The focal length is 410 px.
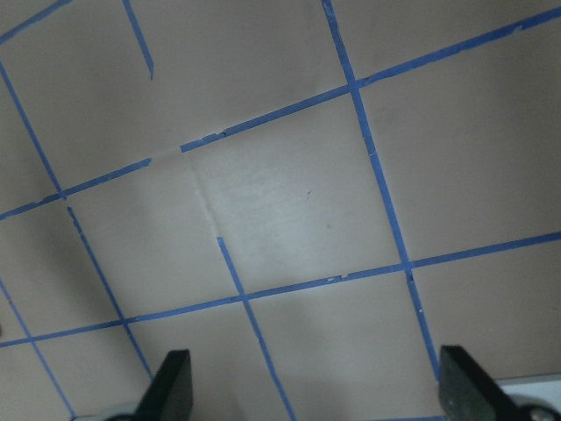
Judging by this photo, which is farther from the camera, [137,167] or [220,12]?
[137,167]

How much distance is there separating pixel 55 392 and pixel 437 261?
79.1cm

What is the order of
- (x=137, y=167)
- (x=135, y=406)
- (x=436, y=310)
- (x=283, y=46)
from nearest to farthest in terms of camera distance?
(x=283, y=46)
(x=436, y=310)
(x=137, y=167)
(x=135, y=406)

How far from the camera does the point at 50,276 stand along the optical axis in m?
0.719

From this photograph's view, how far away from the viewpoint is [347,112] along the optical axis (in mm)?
492

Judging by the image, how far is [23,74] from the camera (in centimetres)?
60.1

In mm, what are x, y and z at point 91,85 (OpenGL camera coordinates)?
(-276, 174, -576)

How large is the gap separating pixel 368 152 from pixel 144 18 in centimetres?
33.7

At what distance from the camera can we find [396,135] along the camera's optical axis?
48.4 cm

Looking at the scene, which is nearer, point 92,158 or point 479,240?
point 479,240

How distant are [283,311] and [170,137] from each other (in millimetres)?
302

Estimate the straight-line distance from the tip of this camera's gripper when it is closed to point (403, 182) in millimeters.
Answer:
376

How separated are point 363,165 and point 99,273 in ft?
1.563

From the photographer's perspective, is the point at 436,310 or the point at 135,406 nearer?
the point at 436,310

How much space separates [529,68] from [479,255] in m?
0.220

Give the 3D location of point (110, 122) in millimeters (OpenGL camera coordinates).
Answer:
(-254, 124, -586)

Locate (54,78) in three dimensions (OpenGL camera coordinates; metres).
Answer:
(-0.336, 0.189, -0.589)

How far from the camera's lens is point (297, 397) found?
650 mm

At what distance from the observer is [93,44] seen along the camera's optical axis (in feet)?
1.822

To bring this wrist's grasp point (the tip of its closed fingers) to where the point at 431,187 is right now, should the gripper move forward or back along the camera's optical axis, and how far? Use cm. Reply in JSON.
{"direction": "forward", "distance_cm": 33.1}

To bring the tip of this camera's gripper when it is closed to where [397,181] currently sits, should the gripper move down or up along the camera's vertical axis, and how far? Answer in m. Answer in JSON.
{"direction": "up", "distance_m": 0.092}

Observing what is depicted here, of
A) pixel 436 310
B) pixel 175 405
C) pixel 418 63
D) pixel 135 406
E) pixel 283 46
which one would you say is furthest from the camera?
pixel 135 406

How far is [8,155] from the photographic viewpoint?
2.156 ft

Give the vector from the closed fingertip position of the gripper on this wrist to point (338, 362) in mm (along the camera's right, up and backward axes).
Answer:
(69, -172, -447)

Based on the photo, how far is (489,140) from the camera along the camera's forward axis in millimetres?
458

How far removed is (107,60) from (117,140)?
111 millimetres

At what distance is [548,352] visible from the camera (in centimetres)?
51.4
